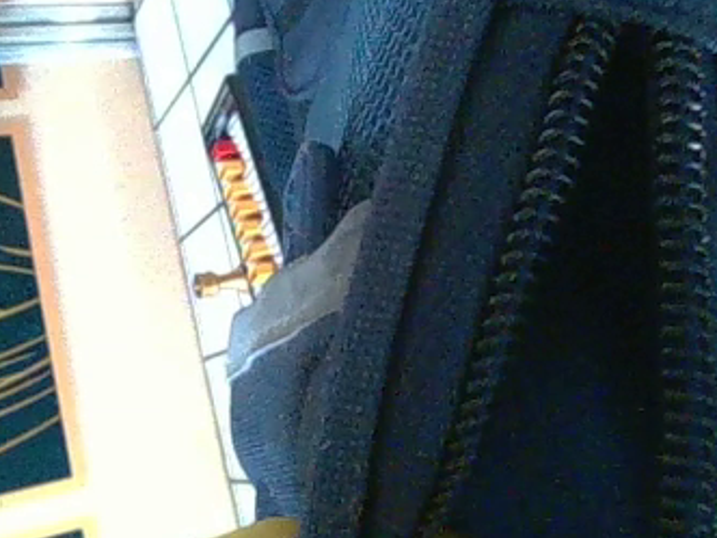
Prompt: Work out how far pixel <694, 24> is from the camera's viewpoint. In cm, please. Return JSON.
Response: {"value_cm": 8.8}

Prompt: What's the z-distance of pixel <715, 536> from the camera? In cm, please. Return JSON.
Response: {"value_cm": 9.4}

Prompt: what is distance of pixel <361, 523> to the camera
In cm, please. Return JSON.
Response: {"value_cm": 7.6}

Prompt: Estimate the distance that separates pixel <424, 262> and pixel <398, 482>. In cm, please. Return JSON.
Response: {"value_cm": 2.0}

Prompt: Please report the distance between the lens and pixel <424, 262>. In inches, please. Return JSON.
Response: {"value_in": 3.1}

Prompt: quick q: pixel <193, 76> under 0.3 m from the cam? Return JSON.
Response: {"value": false}

